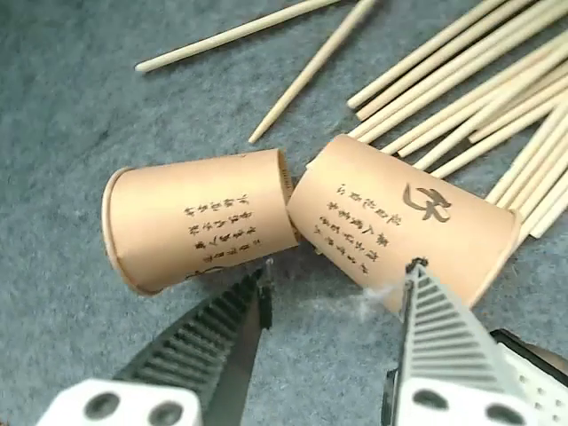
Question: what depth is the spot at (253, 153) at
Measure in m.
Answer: around 0.204 metres

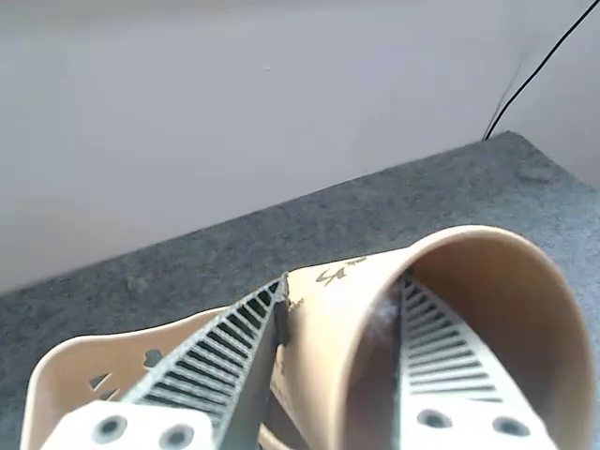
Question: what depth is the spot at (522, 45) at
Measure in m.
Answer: around 0.514 metres

